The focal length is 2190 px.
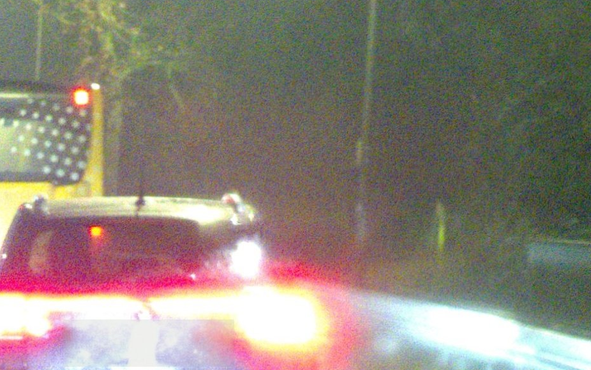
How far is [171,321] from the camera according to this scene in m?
9.61

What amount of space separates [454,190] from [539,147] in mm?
1374

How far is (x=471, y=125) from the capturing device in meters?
31.5

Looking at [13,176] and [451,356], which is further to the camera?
[13,176]

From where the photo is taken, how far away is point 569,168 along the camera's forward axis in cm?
3036

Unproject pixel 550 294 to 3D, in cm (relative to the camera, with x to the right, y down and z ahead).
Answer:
(284, 121, 2444)

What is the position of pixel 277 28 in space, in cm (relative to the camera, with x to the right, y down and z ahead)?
(-44, -374, 5287)

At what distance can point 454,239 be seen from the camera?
31.6m

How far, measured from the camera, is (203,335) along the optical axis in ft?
31.5

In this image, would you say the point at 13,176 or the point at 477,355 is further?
the point at 13,176

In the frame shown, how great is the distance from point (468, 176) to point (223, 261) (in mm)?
22202

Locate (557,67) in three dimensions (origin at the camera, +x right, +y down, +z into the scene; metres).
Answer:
(3.57, -1.59, 29.97)

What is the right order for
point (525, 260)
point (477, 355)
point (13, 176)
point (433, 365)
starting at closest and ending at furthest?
point (477, 355) → point (433, 365) → point (13, 176) → point (525, 260)

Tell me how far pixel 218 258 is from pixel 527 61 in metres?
20.9

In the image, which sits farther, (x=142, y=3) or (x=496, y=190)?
(x=142, y=3)

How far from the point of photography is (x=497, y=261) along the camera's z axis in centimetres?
3155

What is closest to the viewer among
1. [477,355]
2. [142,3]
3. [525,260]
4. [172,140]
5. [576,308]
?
[172,140]

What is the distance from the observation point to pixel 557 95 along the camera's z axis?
27717 mm

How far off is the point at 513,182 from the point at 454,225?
1.14 meters

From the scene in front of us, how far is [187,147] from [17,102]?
58.0 ft

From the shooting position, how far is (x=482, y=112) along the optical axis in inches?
1245

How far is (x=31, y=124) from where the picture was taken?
88.6ft

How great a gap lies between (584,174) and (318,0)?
23.2 m
